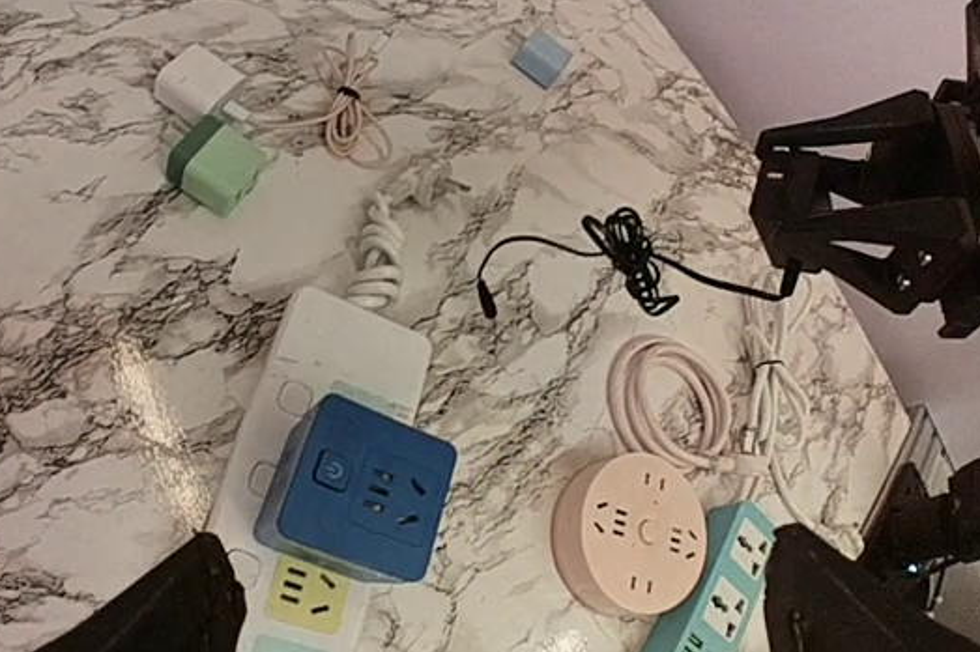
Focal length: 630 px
Query: To be centred horizontally in the shot, must the power button at (330, 475) move to the right or to the left?
Result: Right
Query: Should the gripper move to the right or to the left in order to pull away from the white power strip at (305, 611)?
Result: Right
Query: If someone slid the power button at (330, 475) over to the white power strip at (305, 611), would it travel up or down in the frame?
Result: Down
